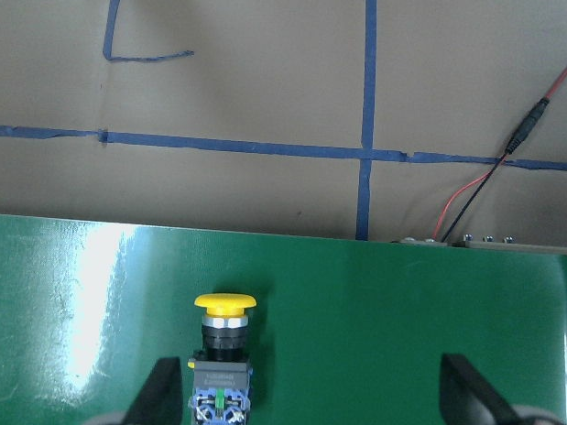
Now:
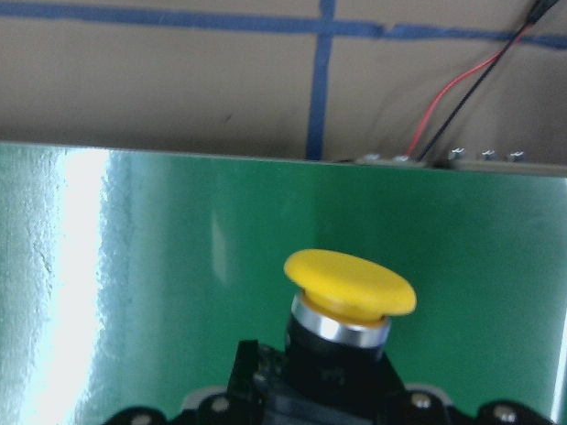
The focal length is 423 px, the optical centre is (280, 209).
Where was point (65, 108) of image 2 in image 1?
[181, 207]
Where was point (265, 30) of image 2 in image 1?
[324, 156]
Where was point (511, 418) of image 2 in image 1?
on the gripper
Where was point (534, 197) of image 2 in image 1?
[525, 265]
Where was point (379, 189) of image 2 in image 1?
[418, 259]
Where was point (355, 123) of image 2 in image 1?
[391, 219]
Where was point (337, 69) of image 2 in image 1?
[376, 181]
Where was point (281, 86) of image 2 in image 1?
[336, 193]
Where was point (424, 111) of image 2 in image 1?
[440, 210]
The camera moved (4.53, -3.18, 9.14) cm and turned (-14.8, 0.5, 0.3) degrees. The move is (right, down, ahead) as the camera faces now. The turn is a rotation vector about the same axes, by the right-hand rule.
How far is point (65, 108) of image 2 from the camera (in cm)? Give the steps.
Match in image 1: (181, 207)
Lens distortion: small
With the camera's turn undone = (181, 207) rotated by (14.8, -0.5, -0.3) degrees = (173, 96)
Shift in x = 173 - 65 = 108 px
Pixels from centre = 173 - 280 = -107 px
Depth = (focal length * move right - pixels from centre * move ahead) / shift = (423 * 4.53 - (-107) * 9.14) / 108 = (1916.19 - (-977.98)) / 108 = 2894.17 / 108 = 26.8 cm
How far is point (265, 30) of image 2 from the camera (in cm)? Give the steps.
Match in image 1: (324, 156)
Lens distortion: small
With the camera's turn undone = (324, 156) rotated by (14.8, -0.5, -0.3) degrees = (323, 38)
Shift in x = 323 - 265 = 58 px
Pixels from centre = 323 - 280 = 43 px
Depth = (focal length * move right - pixels from centre * move ahead) / shift = (423 * 4.53 - 43 * 9.14) / 58 = (1916.19 - 393.02) / 58 = 1523.17 / 58 = 26.3 cm
